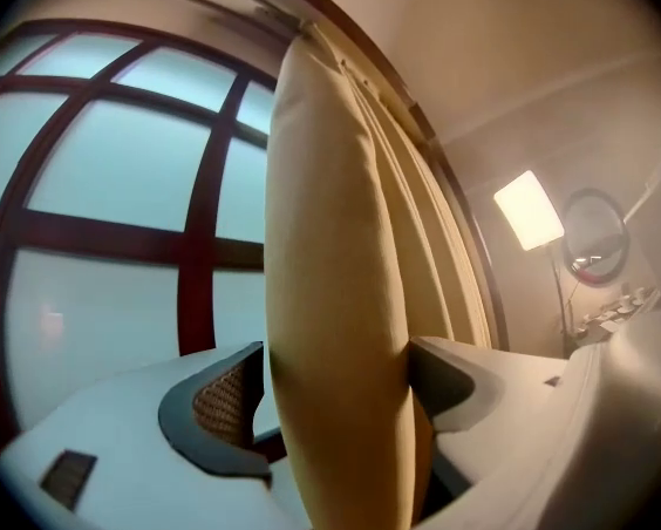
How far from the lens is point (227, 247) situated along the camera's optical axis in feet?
0.72

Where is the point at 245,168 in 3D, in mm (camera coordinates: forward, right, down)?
(259, -146, -162)

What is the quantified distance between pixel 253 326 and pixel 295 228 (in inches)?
6.36

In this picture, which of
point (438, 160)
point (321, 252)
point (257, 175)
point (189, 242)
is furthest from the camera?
point (438, 160)

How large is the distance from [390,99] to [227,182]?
108.9cm

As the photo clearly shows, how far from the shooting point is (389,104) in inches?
30.20

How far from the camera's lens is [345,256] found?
0.12 metres

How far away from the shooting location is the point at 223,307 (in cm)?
19.9

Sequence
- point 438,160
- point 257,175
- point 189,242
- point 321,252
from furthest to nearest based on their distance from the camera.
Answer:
1. point 438,160
2. point 257,175
3. point 189,242
4. point 321,252

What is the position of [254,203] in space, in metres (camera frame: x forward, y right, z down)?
(0.261, -0.122, -0.097)

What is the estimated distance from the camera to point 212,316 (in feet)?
0.61

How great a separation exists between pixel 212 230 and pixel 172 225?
5.1cm

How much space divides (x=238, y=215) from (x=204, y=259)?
8.3 centimetres

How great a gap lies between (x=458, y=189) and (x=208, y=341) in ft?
4.81

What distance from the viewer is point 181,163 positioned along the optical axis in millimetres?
184

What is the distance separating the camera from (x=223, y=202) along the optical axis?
0.736ft

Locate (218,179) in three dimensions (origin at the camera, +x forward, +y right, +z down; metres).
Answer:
(0.223, -0.169, -0.125)

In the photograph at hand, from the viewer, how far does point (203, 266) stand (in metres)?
0.19

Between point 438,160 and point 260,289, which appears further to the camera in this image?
point 438,160

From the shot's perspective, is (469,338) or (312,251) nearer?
(312,251)

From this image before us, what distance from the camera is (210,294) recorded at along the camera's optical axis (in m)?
0.19

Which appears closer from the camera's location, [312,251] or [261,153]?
[312,251]

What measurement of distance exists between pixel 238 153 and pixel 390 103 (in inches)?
40.84
